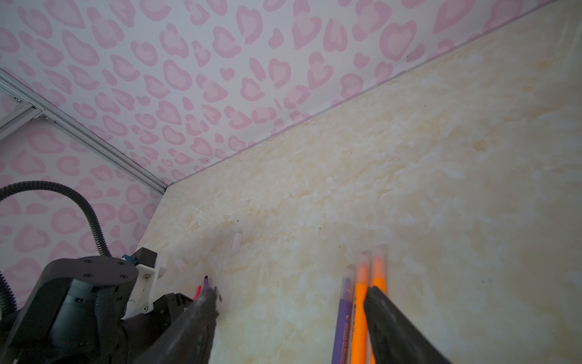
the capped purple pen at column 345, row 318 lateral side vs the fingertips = right
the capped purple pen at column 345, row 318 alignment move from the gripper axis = right 7 centimeters and down 16 centimeters
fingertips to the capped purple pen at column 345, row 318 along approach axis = 9 centimeters
